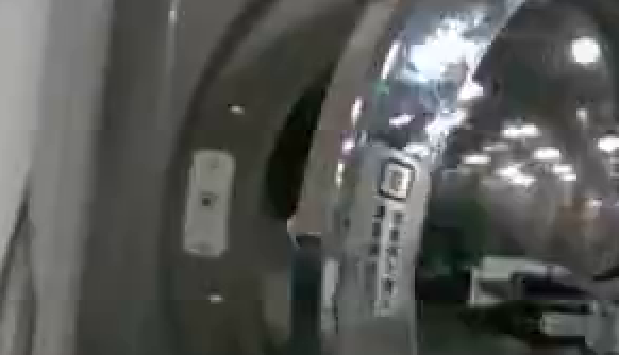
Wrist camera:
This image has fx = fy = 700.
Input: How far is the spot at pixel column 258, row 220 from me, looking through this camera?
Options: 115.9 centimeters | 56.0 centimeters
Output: 56.0 centimeters
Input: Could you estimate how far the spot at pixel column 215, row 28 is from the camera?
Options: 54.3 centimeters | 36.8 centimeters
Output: 54.3 centimeters
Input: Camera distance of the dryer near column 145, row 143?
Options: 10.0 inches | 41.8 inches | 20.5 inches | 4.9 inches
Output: 20.5 inches
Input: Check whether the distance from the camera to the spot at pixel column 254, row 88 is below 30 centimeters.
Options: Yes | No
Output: No
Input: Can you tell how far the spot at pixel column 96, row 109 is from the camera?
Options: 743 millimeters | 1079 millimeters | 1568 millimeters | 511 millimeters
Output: 511 millimeters
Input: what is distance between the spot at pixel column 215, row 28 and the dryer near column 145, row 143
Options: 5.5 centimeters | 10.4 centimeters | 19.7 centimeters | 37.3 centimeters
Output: 10.4 centimeters
